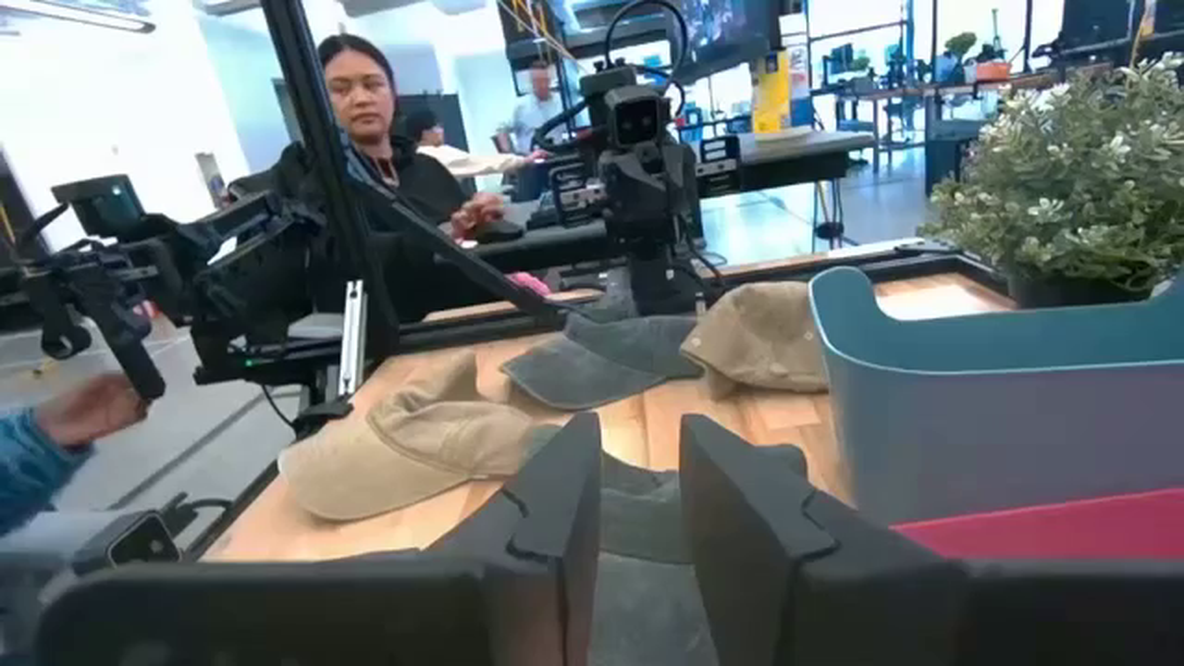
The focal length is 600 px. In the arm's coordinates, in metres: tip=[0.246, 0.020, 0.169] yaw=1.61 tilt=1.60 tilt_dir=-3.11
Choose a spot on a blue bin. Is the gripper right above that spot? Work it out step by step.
Blue bin: pixel (1009, 409)
Spot straight below the gripper: below the picture
Offset right in the picture: about 0.158 m
Offset up in the picture: about 0.136 m
Picture right, in the arm's axes = (cos(yaw), sin(yaw)) = (cos(1.61), sin(1.61)) = (-0.039, 0.999)
Picture up, in the arm's axes = (-sin(yaw), cos(yaw)) = (-0.999, -0.039)
Move = offset right * picture right + offset up * picture up = 0.158 * (-0.039, 0.999) + 0.136 * (-0.999, -0.039) = (-0.142, 0.153) m
Goal = tip + move = (0.246, 0.020) + (-0.142, 0.153) = (0.104, 0.173) m
Distance to move = sqrt((-0.142)^2 + 0.153^2) = 0.209 m
Lined up (within 0.02 m)? 0.209 >= 0.02, so no
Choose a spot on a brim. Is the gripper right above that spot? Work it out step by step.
Brim: pixel (568, 378)
Spot straight below the gripper: below the picture
Offset right in the picture: about -0.057 m
Offset up in the picture: about 0.417 m
Picture right, in the arm's axes = (cos(yaw), sin(yaw)) = (cos(1.61), sin(1.61)) = (-0.039, 0.999)
Picture up, in the arm's axes = (-sin(yaw), cos(yaw)) = (-0.999, -0.039)
Move = offset right * picture right + offset up * picture up = -0.057 * (-0.039, 0.999) + 0.417 * (-0.999, -0.039) = (-0.414, -0.073) m
Goal = tip + move = (0.246, 0.020) + (-0.414, -0.073) = (-0.168, -0.053) m
Distance to move = sqrt((-0.414)^2 + (-0.073)^2) = 0.420 m
Lined up (within 0.02 m)? 0.420 >= 0.02, so no
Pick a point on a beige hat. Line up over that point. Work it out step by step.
Beige hat: pixel (437, 437)
Spot straight below the gripper: below the picture
Offset right in the picture: about -0.161 m
Offset up in the picture: about 0.331 m
Picture right, in the arm's axes = (cos(yaw), sin(yaw)) = (cos(1.61), sin(1.61)) = (-0.039, 0.999)
Picture up, in the arm's axes = (-sin(yaw), cos(yaw)) = (-0.999, -0.039)
Move = offset right * picture right + offset up * picture up = -0.161 * (-0.039, 0.999) + 0.331 * (-0.999, -0.039) = (-0.324, -0.174) m
Goal = tip + move = (0.246, 0.020) + (-0.324, -0.174) = (-0.078, -0.154) m
Distance to move = sqrt((-0.324)^2 + (-0.174)^2) = 0.368 m
Already lined up (within 0.02 m)? 0.368 >= 0.02, so no
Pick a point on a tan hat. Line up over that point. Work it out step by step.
Tan hat: pixel (753, 345)
Spot straight below the gripper: below the picture
Offset right in the picture: about 0.108 m
Offset up in the picture: about 0.392 m
Picture right, in the arm's axes = (cos(yaw), sin(yaw)) = (cos(1.61), sin(1.61)) = (-0.039, 0.999)
Picture up, in the arm's axes = (-sin(yaw), cos(yaw)) = (-0.999, -0.039)
Move = offset right * picture right + offset up * picture up = 0.108 * (-0.039, 0.999) + 0.392 * (-0.999, -0.039) = (-0.396, 0.093) m
Goal = tip + move = (0.246, 0.020) + (-0.396, 0.093) = (-0.150, 0.113) m
Distance to move = sqrt((-0.396)^2 + 0.093^2) = 0.407 m
Already lined up (within 0.02 m)? 0.407 >= 0.02, so no
